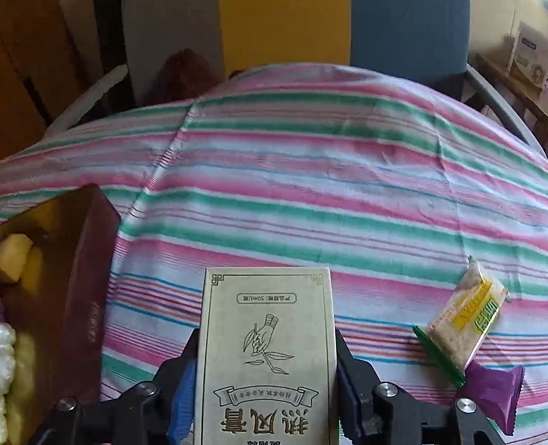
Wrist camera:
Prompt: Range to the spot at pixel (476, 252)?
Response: 23.3 centimeters.

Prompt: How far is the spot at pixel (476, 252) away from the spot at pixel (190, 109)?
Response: 41.9 centimeters.

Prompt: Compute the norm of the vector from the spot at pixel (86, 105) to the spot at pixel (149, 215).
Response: 69.1 centimeters.

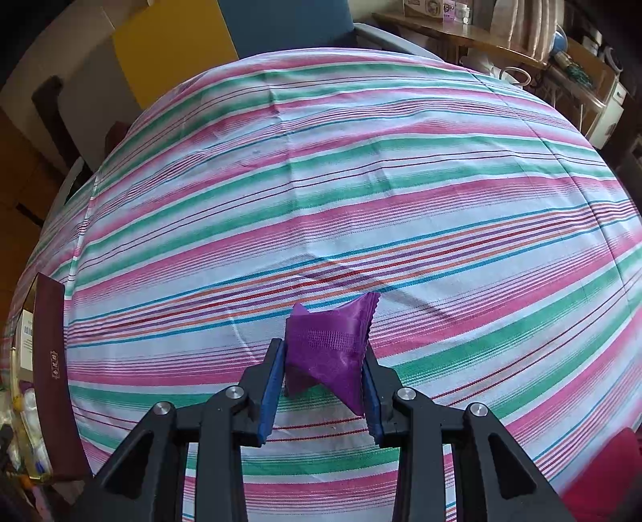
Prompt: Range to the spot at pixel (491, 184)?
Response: 16.6 centimeters.

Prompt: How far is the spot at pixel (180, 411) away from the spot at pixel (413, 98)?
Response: 34.8 centimeters.

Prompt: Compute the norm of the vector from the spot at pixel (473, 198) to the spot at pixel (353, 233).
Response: 10.8 centimeters.

